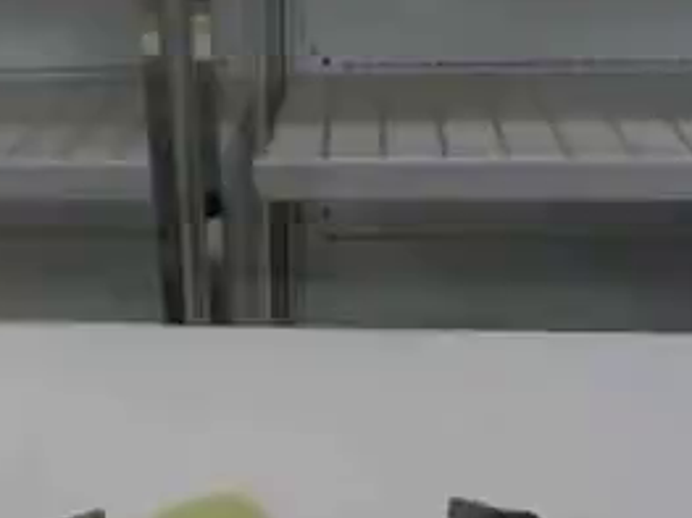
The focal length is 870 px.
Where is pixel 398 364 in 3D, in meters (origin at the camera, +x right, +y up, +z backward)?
(0.020, -0.043, -0.357)

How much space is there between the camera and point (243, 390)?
0.337m

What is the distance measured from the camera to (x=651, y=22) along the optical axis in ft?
3.700

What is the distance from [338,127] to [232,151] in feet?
0.610

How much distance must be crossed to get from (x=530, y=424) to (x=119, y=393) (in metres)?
0.157

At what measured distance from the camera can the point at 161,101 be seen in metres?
0.712

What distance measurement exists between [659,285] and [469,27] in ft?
1.404

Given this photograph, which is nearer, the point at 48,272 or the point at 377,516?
the point at 377,516

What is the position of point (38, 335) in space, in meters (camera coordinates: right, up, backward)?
(-0.137, -0.034, -0.376)

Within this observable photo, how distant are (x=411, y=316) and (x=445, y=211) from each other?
0.527ft

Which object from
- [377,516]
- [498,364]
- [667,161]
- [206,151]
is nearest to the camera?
[377,516]

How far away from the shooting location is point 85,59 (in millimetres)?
1167

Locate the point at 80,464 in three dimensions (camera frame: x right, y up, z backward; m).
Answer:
(-0.093, -0.071, -0.292)

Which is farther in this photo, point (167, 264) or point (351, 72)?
point (351, 72)

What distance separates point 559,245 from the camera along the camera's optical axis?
1202 mm

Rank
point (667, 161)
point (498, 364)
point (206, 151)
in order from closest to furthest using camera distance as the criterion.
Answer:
1. point (498, 364)
2. point (206, 151)
3. point (667, 161)

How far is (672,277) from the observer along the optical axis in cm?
121.4

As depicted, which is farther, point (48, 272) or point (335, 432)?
point (48, 272)

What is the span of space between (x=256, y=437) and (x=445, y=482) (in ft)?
0.227

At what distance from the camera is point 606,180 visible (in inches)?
32.17

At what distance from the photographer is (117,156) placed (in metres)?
0.843

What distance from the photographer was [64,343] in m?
0.368
